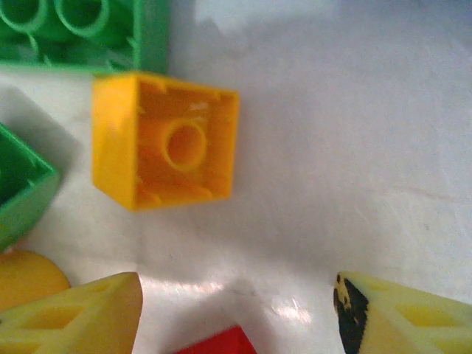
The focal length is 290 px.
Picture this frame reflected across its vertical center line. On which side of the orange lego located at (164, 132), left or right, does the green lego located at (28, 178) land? Right
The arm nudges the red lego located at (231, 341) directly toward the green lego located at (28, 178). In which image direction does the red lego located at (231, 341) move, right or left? Left
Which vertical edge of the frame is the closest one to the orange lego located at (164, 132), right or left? Left
